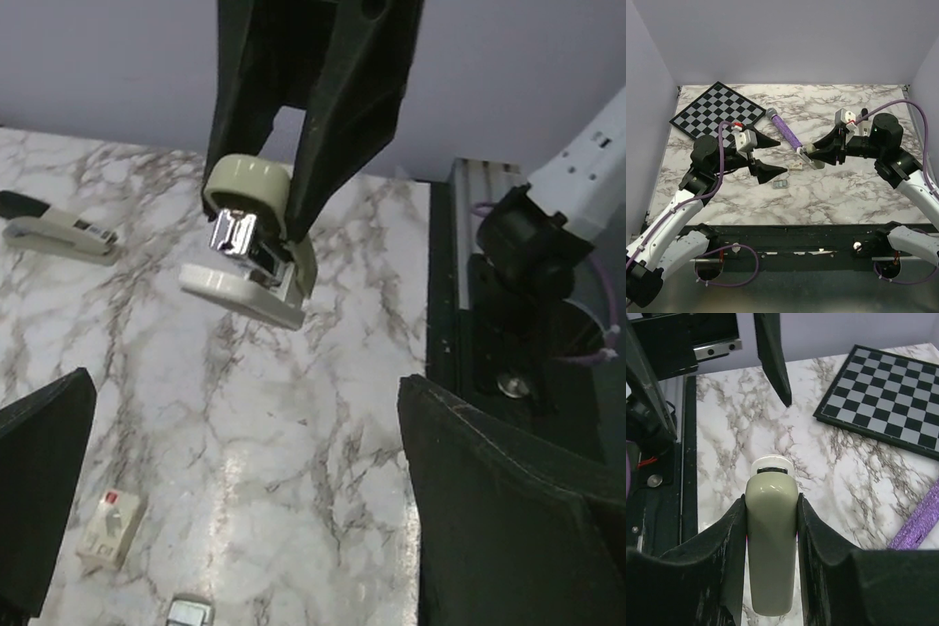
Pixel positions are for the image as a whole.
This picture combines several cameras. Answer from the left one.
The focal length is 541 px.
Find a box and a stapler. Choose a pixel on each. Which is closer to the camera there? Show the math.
Box: at (110, 524), depth ≈ 41.1 cm
Stapler: at (249, 252), depth ≈ 19.2 cm
Comparison: 19.2 < 41.1
Answer: stapler
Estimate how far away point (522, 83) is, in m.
0.681
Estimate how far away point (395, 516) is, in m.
0.435
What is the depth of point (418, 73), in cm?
69.9
